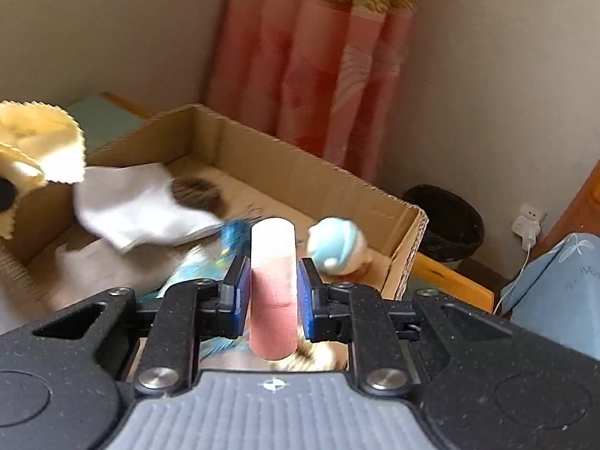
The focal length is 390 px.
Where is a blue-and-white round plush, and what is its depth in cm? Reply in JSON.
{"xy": [336, 239], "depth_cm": 30.0}
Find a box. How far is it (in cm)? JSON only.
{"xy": [406, 252], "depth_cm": 29.1}
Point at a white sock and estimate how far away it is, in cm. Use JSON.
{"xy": [137, 205], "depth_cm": 31.9}
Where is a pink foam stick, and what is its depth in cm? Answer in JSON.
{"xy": [272, 278], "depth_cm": 13.6}
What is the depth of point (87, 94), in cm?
50.8
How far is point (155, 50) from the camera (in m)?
0.60
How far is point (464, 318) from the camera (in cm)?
7.8
